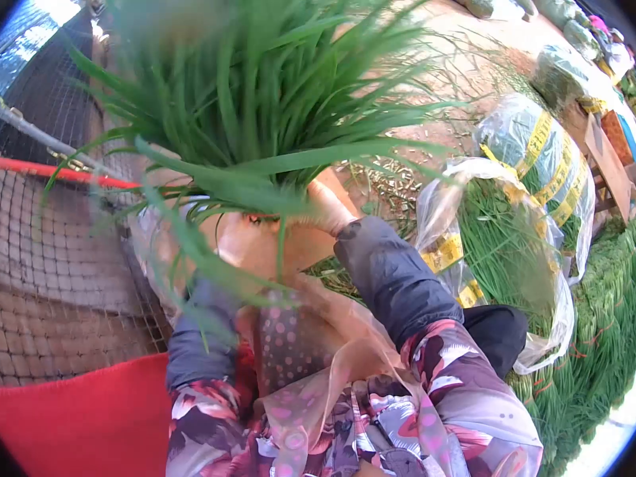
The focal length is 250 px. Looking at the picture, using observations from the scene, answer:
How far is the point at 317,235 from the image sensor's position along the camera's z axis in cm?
52.7

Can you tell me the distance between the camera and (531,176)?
0.531m

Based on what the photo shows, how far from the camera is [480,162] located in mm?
506

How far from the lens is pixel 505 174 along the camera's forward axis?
1.549 ft

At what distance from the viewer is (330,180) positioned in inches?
21.16

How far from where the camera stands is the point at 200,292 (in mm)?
330

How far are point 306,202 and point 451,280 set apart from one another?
0.440 metres

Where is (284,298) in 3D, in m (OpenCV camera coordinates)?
(-0.056, 0.101, 0.398)

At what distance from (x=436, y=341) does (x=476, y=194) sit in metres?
0.519

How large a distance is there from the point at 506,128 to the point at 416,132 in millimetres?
351

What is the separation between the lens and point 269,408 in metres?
0.229

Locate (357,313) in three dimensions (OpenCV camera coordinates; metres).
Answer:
(0.090, 0.170, 0.530)

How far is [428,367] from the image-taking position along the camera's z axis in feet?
0.713

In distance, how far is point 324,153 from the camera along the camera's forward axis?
4.80 inches

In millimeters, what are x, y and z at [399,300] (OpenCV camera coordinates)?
(105, 79, 294)

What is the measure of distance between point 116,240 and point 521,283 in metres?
1.234

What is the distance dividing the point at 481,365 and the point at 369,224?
246mm
